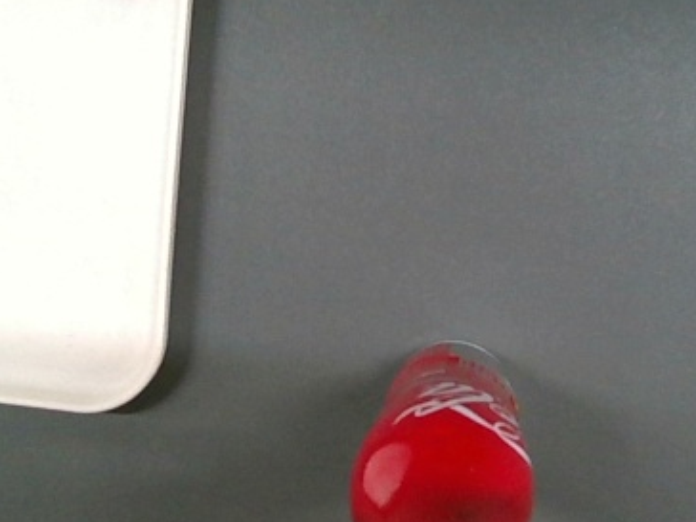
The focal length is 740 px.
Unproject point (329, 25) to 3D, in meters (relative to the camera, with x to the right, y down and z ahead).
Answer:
(-0.007, -0.096, 0.308)

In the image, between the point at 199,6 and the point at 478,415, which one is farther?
the point at 199,6

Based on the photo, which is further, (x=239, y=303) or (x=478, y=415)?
(x=239, y=303)

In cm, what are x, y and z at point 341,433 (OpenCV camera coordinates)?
(-0.2, 7.4, 31.6)

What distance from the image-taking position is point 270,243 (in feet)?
1.04

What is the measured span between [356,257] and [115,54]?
0.13m

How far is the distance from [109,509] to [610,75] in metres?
0.28

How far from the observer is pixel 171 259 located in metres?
0.32

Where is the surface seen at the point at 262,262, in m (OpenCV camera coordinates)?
(-0.035, 0.001, 0.317)

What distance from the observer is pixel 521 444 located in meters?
0.20

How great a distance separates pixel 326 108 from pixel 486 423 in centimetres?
16.3

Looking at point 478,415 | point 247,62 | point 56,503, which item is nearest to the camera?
point 478,415

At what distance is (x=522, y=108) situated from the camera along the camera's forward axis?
29.8 centimetres

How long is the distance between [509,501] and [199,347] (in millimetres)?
179

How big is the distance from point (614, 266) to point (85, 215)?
224 millimetres

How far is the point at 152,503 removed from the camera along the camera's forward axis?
0.33 m

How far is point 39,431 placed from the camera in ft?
1.10

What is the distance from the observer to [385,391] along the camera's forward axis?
312 mm

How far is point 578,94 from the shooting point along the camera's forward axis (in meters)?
0.29

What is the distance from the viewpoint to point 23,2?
325mm

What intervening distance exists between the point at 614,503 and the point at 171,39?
0.886ft

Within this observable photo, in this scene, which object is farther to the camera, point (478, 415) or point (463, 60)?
point (463, 60)

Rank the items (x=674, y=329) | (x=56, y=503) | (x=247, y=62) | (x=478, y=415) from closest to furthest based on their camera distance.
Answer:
(x=478, y=415) → (x=674, y=329) → (x=247, y=62) → (x=56, y=503)
